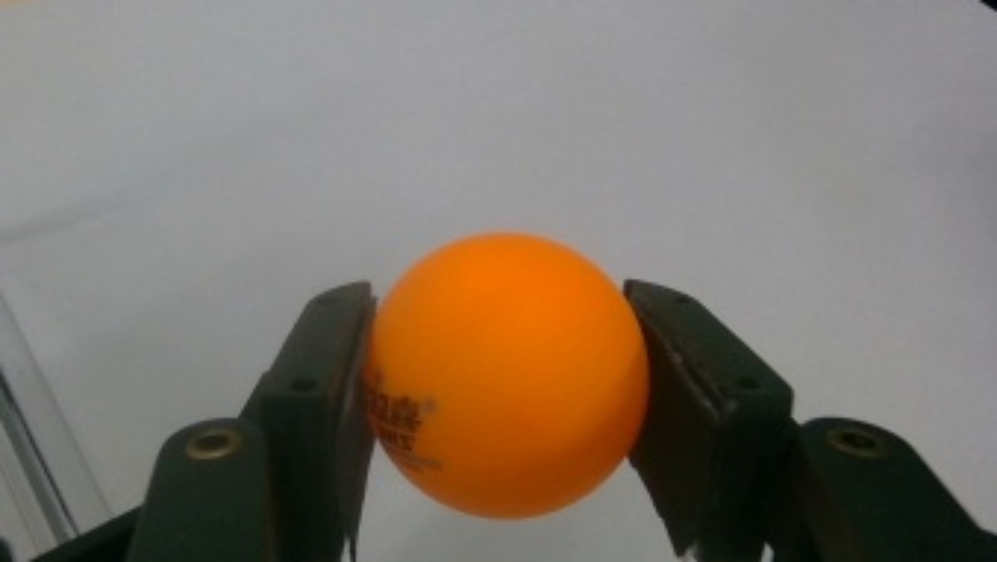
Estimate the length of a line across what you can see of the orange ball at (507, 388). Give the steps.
Real span: about 3.2 cm
Edges: (507, 233), (507, 516)
Span in pixels = 516 - 233 = 283 px
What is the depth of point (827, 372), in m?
0.246
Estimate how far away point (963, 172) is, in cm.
33.0
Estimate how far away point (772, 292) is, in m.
0.261
